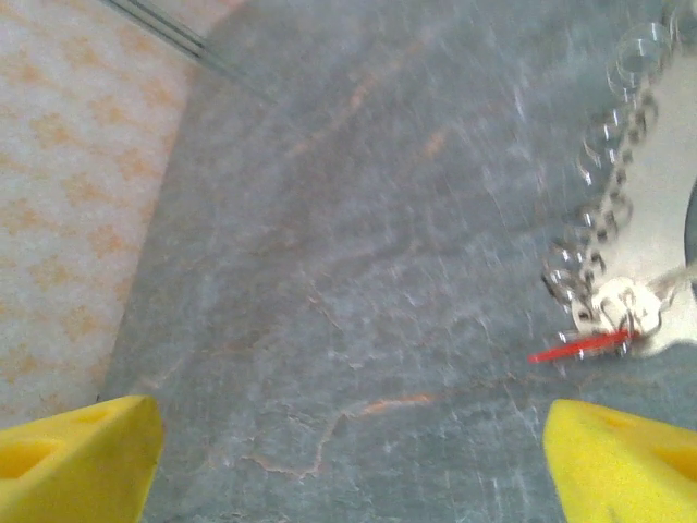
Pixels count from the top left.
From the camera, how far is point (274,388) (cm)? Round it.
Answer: 34 centimeters or so.
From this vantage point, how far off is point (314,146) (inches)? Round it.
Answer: Maybe 16 inches.
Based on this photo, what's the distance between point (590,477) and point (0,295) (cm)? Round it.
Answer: Somewhere around 79 centimeters.
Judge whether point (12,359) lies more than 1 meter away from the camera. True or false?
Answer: false
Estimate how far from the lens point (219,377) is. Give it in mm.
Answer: Roughly 403 millimeters.
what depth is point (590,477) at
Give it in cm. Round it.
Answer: Its depth is about 8 centimeters.
